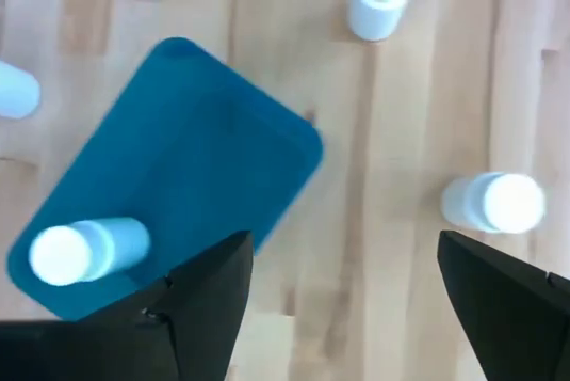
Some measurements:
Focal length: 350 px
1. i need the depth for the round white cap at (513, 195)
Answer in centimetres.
19.9 centimetres.
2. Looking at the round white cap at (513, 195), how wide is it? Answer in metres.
0.035 metres.
